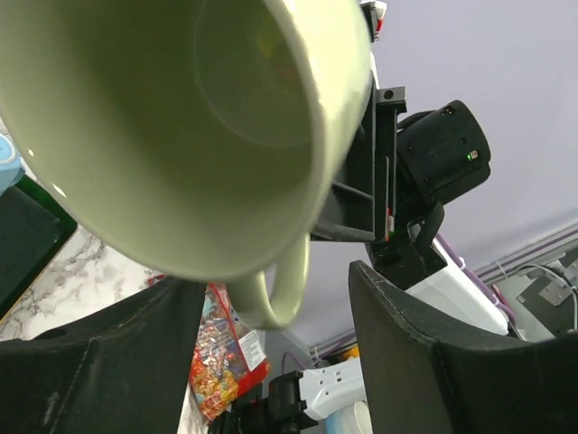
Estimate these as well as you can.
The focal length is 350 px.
The along-axis distance from the fingertips to the white mug seen at x=187, y=126 works out to 3.1 cm.
With respect to the fingers, the white mug seen at x=187, y=126 is located on the left.
